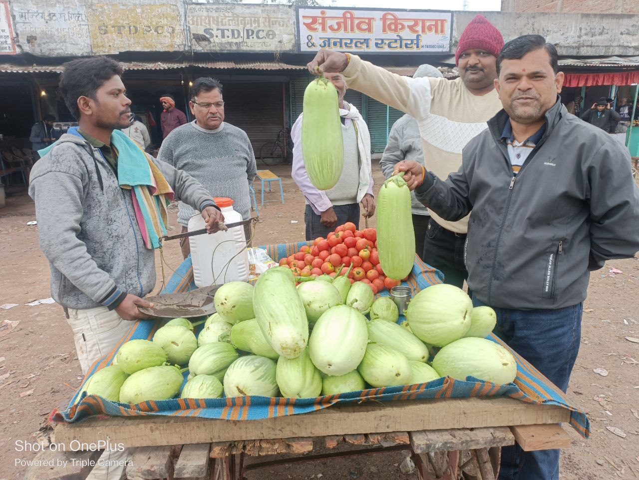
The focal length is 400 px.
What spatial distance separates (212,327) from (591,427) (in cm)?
295

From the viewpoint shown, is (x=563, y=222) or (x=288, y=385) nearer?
(x=288, y=385)

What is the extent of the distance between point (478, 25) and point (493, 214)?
4.40ft

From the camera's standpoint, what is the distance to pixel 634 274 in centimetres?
562

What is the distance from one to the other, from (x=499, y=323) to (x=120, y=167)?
2.21 meters

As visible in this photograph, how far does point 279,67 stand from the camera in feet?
35.8

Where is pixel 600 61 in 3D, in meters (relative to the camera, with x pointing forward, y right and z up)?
(12.66, 8.96, 5.68)

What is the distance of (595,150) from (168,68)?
425 inches

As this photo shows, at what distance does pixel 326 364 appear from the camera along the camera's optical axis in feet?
4.32

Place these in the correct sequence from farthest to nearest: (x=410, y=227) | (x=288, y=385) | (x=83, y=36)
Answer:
(x=83, y=36), (x=410, y=227), (x=288, y=385)

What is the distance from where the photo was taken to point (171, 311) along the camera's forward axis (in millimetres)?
2115

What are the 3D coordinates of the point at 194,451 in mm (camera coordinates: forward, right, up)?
(1354, -427, -720)

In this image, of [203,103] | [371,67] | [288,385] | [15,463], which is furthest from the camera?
[203,103]

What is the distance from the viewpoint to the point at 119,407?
51.6 inches

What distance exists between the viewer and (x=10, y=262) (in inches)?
255

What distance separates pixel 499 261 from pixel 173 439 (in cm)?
159

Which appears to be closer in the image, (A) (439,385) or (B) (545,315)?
(A) (439,385)

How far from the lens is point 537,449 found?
1.36m

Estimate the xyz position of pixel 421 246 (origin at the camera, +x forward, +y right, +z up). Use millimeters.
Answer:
(3760, 963, -64)

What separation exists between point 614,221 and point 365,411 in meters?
1.37

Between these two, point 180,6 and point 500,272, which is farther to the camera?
point 180,6

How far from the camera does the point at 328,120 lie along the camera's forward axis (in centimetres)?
153

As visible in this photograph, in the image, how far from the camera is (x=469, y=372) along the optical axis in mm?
1431
